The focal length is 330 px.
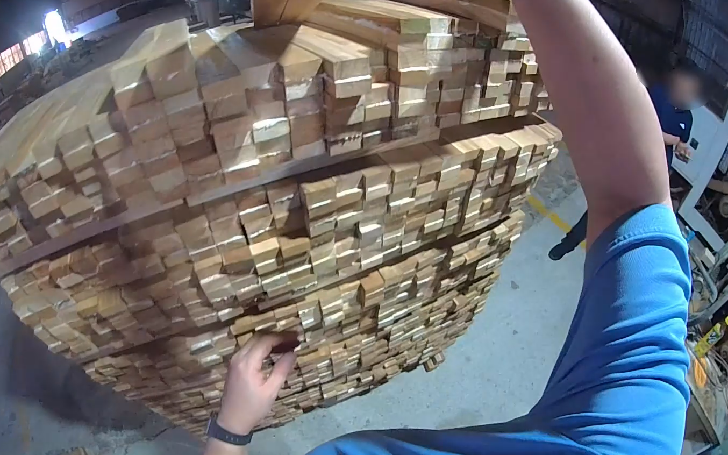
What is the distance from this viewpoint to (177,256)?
49.8 centimetres

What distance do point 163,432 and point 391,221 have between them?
65.80 inches

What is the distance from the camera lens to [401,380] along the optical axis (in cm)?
157.7

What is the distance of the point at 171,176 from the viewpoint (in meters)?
0.377

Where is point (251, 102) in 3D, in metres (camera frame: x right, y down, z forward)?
(-0.136, -0.157, 0.373)

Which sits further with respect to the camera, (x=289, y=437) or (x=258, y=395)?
(x=289, y=437)

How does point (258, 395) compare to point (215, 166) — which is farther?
point (215, 166)

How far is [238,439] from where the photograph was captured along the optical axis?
331mm

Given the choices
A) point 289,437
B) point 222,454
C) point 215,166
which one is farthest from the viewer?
point 289,437

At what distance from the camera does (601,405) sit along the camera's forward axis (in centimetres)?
15.1

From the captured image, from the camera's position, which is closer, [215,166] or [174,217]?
[215,166]

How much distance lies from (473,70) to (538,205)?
8.135ft

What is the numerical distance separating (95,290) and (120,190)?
237 millimetres

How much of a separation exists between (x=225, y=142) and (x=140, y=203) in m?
0.152

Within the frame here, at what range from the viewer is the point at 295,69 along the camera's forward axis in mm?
362

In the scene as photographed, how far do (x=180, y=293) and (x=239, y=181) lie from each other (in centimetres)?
25.9

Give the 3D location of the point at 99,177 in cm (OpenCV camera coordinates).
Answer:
(-34.1, -7.0, 32.6)

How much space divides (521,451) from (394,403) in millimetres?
1479

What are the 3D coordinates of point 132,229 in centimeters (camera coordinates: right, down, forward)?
(-36.7, 0.0, 43.6)

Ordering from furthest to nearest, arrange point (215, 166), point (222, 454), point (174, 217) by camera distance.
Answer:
1. point (174, 217)
2. point (215, 166)
3. point (222, 454)

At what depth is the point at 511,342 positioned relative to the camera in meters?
1.739

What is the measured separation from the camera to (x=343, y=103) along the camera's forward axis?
0.417m

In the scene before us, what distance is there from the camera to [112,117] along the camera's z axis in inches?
11.49
